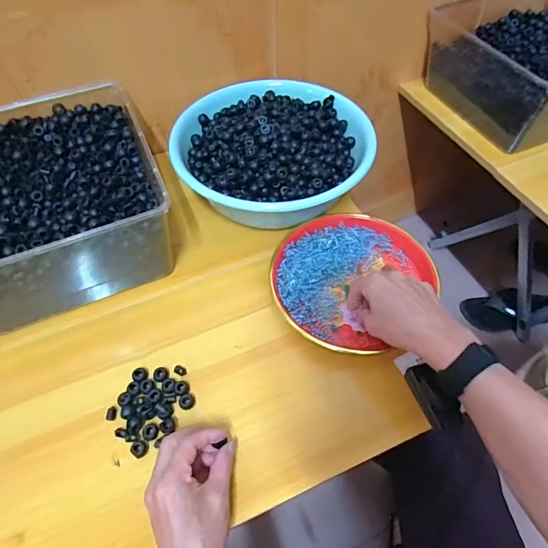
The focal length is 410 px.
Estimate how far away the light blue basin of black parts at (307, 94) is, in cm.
64.3
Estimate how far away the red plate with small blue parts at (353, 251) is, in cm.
54.8
